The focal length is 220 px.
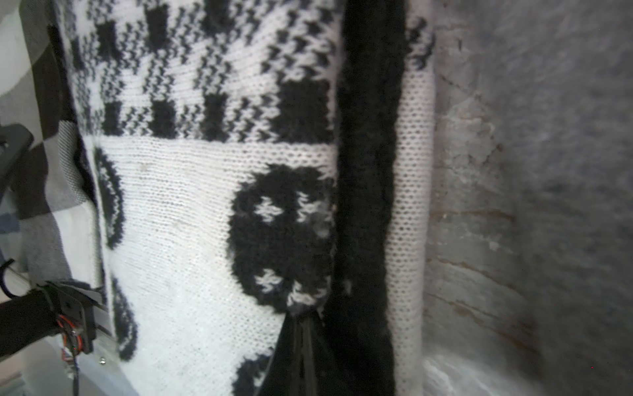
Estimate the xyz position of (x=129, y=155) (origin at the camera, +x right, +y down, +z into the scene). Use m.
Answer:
(-0.100, -0.022, 0.125)

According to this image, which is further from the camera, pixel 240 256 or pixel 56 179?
pixel 56 179

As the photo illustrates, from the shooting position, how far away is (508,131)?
0.08 meters

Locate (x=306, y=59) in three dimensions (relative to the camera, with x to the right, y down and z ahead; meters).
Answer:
(0.000, -0.039, 0.067)

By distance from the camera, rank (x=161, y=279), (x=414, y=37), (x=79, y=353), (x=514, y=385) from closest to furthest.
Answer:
(x=414, y=37), (x=514, y=385), (x=161, y=279), (x=79, y=353)

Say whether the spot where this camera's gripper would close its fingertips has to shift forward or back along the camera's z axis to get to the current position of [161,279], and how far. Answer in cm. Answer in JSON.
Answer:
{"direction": "forward", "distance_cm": 3.1}

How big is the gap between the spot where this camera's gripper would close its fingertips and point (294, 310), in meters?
0.02

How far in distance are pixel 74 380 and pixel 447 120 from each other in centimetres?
56.4

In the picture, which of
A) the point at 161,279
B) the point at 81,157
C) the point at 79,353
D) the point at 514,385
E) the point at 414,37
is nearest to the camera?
the point at 414,37

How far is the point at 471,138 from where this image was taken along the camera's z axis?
91 mm

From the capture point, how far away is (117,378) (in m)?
0.27

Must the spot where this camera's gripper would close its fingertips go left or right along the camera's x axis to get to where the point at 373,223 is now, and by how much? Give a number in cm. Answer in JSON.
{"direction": "right", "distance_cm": 2.4}

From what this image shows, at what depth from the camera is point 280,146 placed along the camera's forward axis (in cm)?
7.4

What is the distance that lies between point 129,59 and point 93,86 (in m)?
0.04

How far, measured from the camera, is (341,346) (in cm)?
9.0

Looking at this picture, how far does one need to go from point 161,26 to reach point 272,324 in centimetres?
13.3

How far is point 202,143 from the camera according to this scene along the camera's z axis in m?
0.09

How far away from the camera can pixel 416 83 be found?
0.242ft

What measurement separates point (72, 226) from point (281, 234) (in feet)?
0.95

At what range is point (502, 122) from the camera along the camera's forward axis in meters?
0.09

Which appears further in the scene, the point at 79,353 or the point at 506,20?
the point at 79,353

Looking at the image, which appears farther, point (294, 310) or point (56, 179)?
point (56, 179)

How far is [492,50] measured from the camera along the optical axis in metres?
0.08

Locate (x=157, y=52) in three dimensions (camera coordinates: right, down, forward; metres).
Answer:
(-0.070, -0.063, 0.104)

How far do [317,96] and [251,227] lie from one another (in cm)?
5.0

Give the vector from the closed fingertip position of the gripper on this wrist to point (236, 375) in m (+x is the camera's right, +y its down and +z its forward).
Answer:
(-0.033, 0.026, 0.007)

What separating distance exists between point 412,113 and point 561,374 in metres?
0.11
